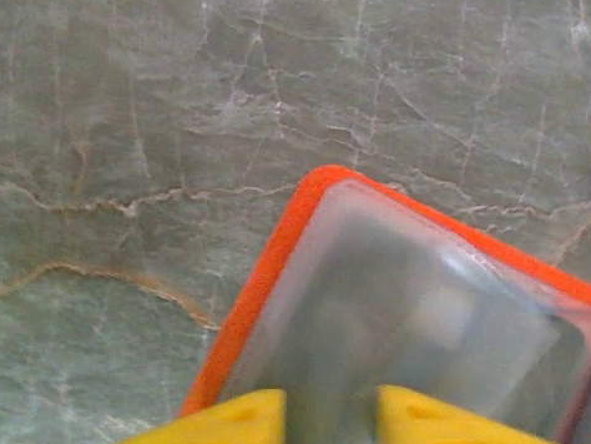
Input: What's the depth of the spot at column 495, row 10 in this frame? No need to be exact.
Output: 0.11 m.
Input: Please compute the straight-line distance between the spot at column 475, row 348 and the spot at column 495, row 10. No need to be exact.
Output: 0.08 m.
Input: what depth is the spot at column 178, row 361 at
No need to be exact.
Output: 0.10 m.
